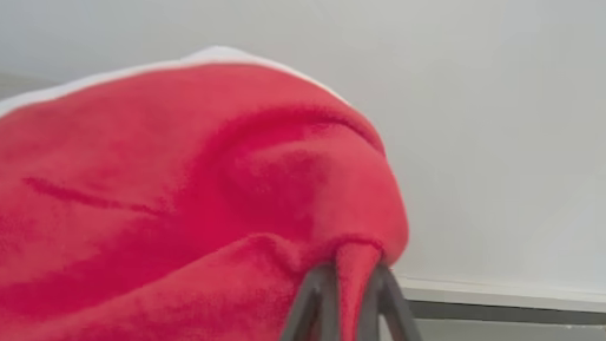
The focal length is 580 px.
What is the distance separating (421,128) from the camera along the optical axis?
0.49 m

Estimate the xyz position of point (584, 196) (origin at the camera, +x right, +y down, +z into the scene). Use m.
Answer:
(0.287, 0.024, 0.567)

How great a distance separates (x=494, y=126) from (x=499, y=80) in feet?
0.14

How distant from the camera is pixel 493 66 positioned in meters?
0.47

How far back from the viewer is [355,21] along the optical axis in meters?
0.43

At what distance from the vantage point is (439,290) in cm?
61.7

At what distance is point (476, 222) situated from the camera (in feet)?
1.86

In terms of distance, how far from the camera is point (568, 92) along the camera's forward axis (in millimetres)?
494

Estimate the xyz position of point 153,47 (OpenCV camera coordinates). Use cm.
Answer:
(-10.0, -8.1, 42.5)

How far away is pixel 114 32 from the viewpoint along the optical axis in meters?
0.41

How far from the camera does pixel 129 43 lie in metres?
0.42

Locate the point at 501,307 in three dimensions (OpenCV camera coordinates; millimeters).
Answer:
(236, 161, 652)

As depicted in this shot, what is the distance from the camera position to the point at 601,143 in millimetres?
531

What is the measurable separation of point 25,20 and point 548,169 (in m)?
0.44
